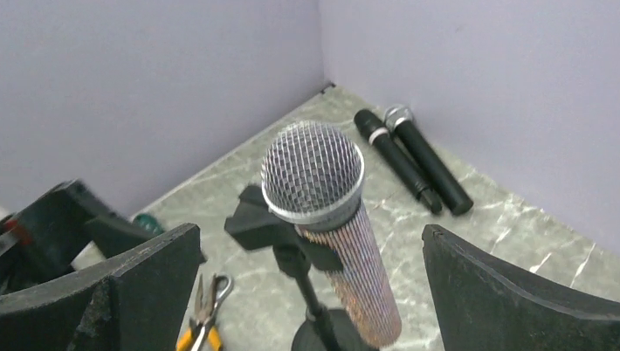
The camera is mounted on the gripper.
Which of the two, the spot at pixel 122,90 or the spot at pixel 142,255, is further from the camera?
A: the spot at pixel 122,90 B: the spot at pixel 142,255
Answer:
A
How far does the spot at pixel 521,162 lie from the point of view of this shot?
A: 82.0 cm B: 52.8 cm
Answer:
B
Need to know the nearer one: the spot at pixel 577,263 or the spot at pixel 138,92.
A: the spot at pixel 577,263 B: the spot at pixel 138,92
Answer:
A
